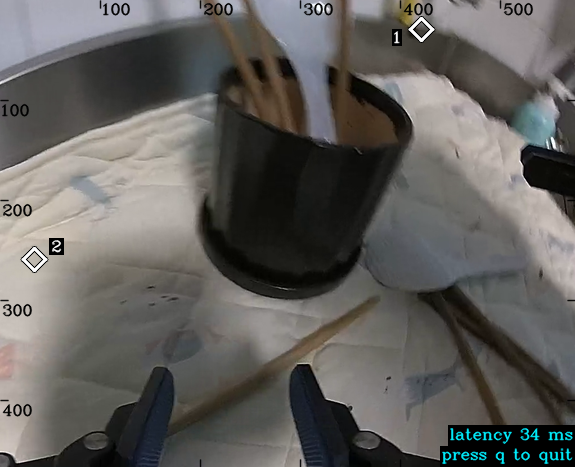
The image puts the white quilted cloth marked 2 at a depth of 7.4 inches.
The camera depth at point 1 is 16.9 inches.
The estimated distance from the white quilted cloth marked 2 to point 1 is 21.7 inches.
